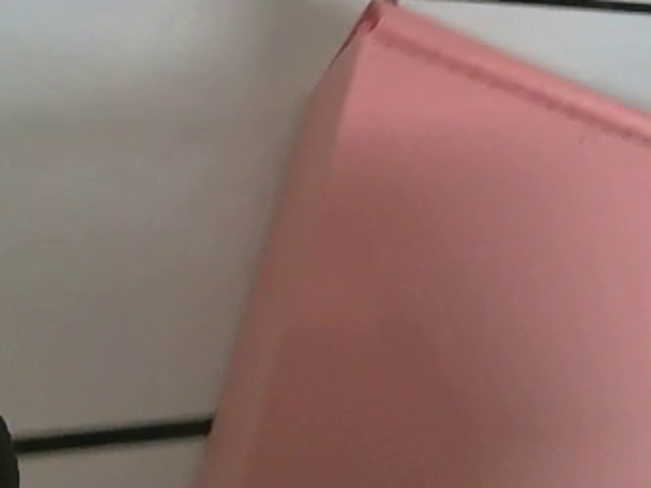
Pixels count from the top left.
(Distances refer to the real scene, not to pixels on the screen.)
direct distance point [12, 465]–point [568, 69]	16.1 centimeters
point [193, 366] depth	15.6 centimeters
larger camera distance point [12, 465] or point [298, 444]	point [298, 444]
depth to point [568, 69]	19.9 centimeters
point [348, 372] z distance from camera	12.6 centimeters
point [290, 487] camera distance	11.9 centimeters
